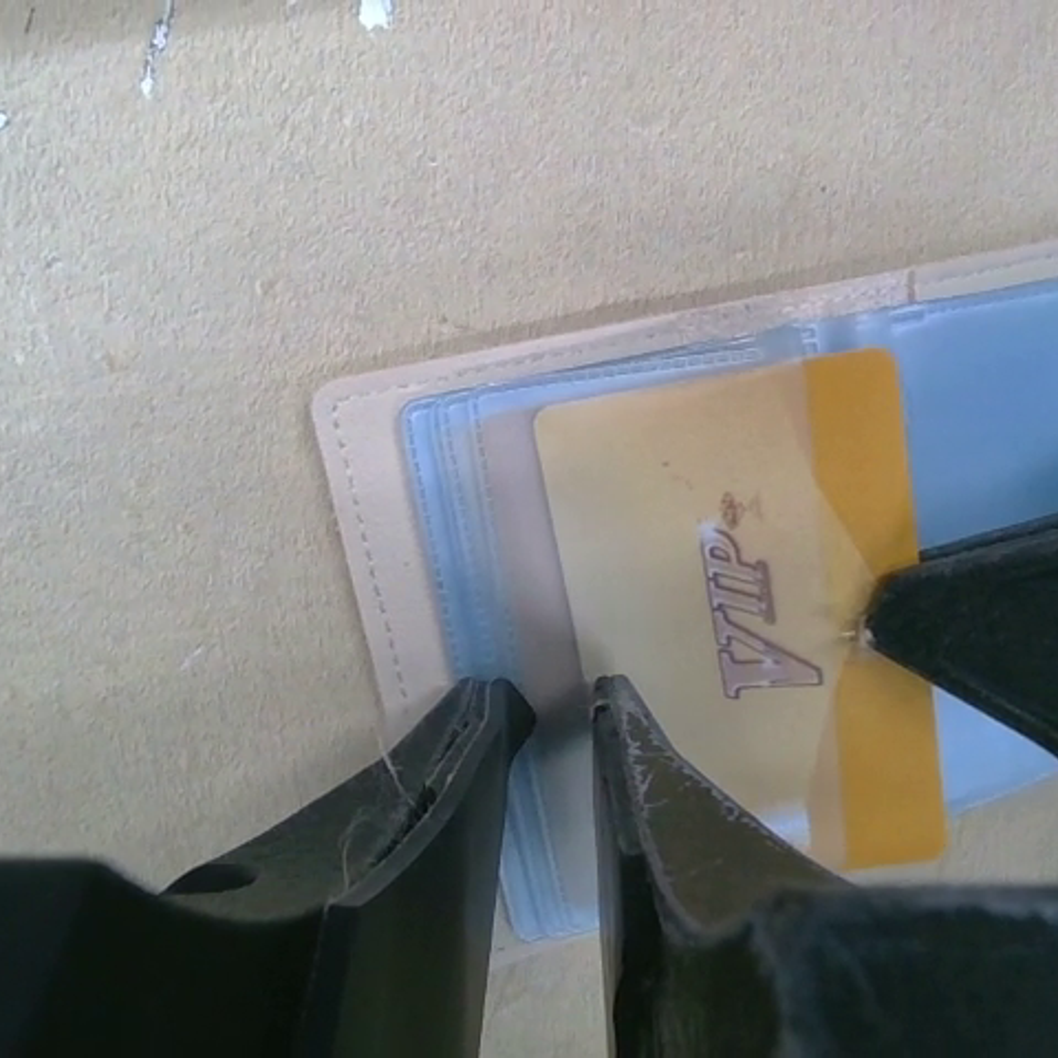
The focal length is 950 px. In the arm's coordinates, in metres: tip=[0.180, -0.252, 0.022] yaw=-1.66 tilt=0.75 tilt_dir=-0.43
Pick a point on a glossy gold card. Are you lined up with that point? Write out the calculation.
Glossy gold card: at (684, 554)
Spot straight below the gripper: (537, 687)
Gap right in the picture ≈ 0.022 m
Gap up in the picture ≈ 0.022 m
Picture right, in the arm's axes = (cos(yaw), sin(yaw)) = (cos(-1.66), sin(-1.66)) = (-0.089, -0.996)
Picture up, in the arm's axes = (-sin(yaw), cos(yaw)) = (0.996, -0.089)
Move = gap right × picture right + gap up × picture up = 0.022 × (-0.089, -0.996) + 0.022 × (0.996, -0.089) = (0.020, -0.024) m
New position = tip + move = (0.180, -0.252) + (0.020, -0.024) = (0.200, -0.276) m
Length of the move = √(0.020² + (-0.024)²) = 0.031 m
Lined up (within 0.02 m)? 0.031 ≥ 0.02, so no
